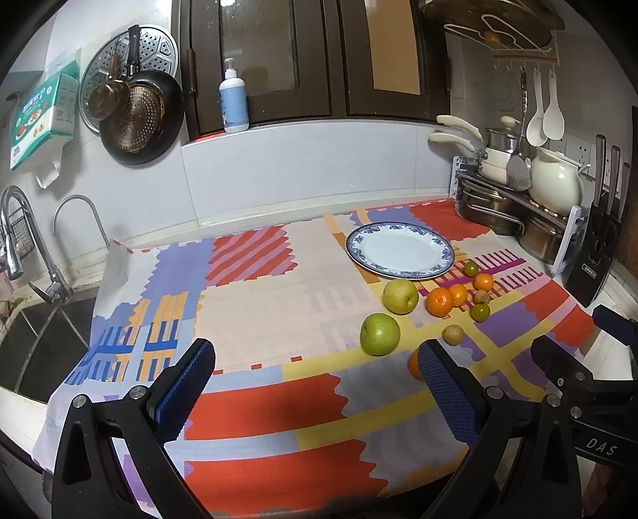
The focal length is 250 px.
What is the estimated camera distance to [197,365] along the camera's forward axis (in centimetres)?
8.7

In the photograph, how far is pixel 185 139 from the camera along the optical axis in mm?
460

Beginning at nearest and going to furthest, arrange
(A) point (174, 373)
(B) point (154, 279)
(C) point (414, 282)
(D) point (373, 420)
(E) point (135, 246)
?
(A) point (174, 373) < (D) point (373, 420) < (C) point (414, 282) < (B) point (154, 279) < (E) point (135, 246)

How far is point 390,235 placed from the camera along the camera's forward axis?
521 mm

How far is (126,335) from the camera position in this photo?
1.033 ft

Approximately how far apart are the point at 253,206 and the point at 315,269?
25.0 centimetres

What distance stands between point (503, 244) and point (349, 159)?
0.439m

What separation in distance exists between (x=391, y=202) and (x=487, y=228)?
27.3 centimetres

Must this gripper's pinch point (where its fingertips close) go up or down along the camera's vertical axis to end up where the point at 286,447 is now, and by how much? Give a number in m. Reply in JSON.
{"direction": "down", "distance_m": 0.135}

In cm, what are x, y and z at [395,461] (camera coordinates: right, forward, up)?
(7.3, 16.7, -17.5)

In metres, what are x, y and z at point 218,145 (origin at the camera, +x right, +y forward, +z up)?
(-0.217, 0.464, 0.281)

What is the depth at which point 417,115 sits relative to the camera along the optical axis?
1.871ft

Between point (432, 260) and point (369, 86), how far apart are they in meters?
0.485

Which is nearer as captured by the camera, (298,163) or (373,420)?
(373,420)

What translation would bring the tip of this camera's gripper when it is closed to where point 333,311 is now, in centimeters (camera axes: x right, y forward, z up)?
(2.5, 21.7, -2.3)

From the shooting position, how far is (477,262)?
0.420 metres

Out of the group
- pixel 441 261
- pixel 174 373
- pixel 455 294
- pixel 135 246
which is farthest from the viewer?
pixel 135 246

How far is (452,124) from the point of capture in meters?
0.470

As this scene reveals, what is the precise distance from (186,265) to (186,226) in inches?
4.87

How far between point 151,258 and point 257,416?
1.600 feet

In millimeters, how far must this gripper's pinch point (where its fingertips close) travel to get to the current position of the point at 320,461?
148

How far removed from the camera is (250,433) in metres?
0.203

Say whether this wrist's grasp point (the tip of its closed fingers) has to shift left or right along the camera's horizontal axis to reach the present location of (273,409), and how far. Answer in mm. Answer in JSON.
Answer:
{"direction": "left", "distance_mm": 44}

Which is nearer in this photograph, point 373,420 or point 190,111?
point 373,420

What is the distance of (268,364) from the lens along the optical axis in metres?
0.278

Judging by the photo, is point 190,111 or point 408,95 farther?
point 408,95

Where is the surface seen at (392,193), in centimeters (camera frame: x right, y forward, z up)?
(20.9, 62.4, 21.2)
